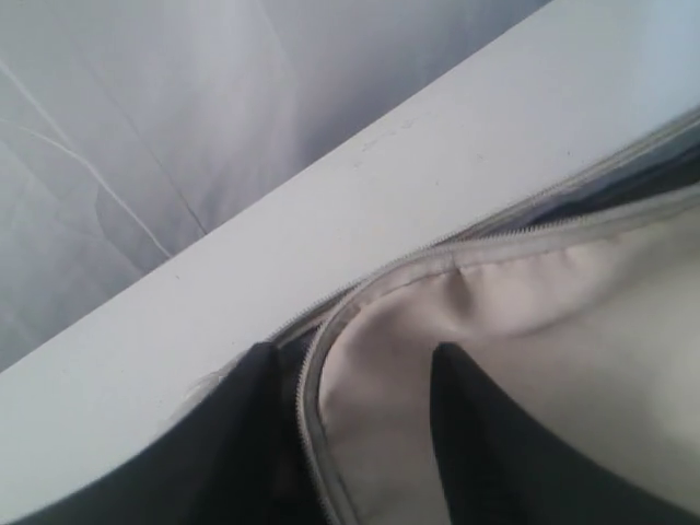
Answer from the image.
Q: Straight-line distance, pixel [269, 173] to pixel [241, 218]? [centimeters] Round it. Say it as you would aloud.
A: Nine centimetres.
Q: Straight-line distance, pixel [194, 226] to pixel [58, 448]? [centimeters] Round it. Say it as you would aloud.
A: Twenty-seven centimetres.
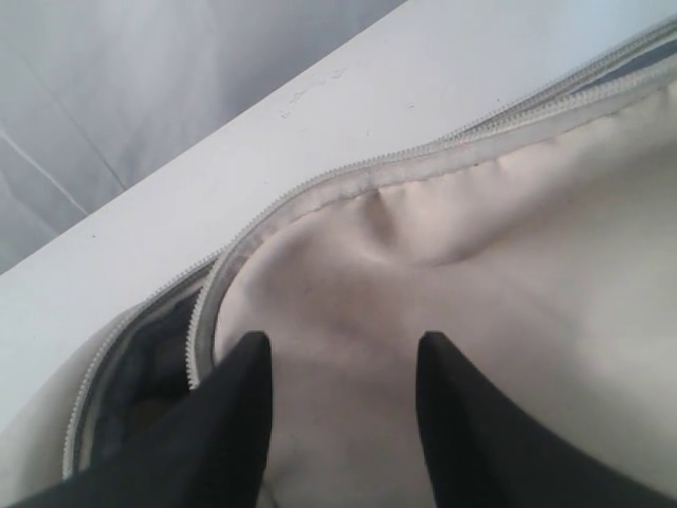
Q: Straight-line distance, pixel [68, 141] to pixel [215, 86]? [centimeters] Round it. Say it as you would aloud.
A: Sixteen centimetres.
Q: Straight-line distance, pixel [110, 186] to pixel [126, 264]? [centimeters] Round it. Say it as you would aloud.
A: Sixteen centimetres.
